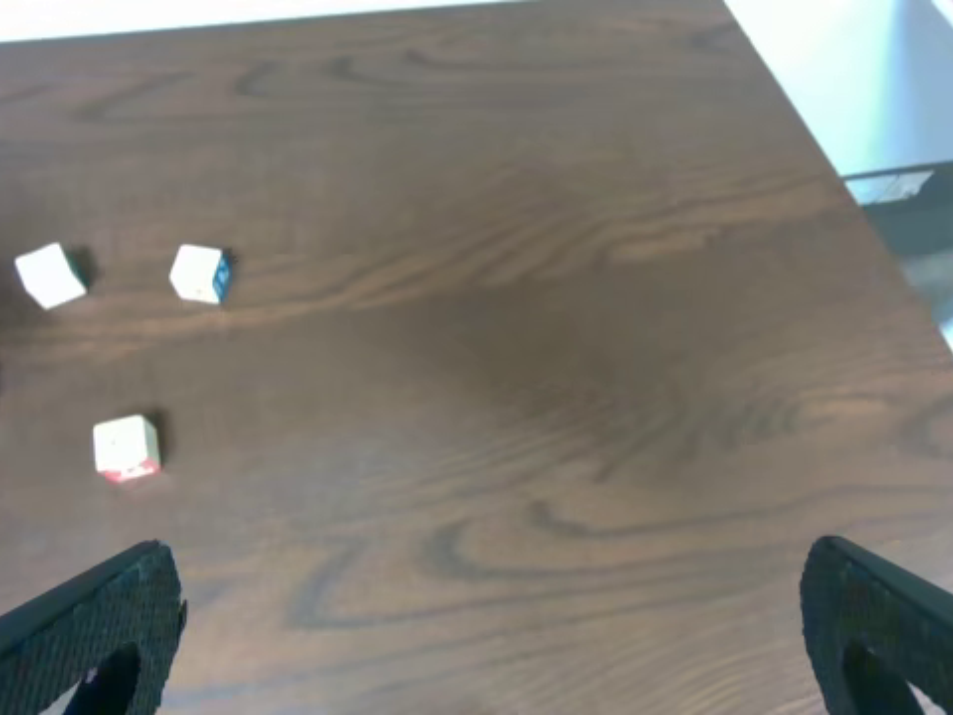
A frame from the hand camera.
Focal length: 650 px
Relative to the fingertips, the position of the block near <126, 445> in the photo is higher.
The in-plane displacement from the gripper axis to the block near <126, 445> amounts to 230 mm left and 153 mm down.
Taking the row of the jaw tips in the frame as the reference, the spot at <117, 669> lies below it.
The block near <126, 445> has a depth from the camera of 412 mm.
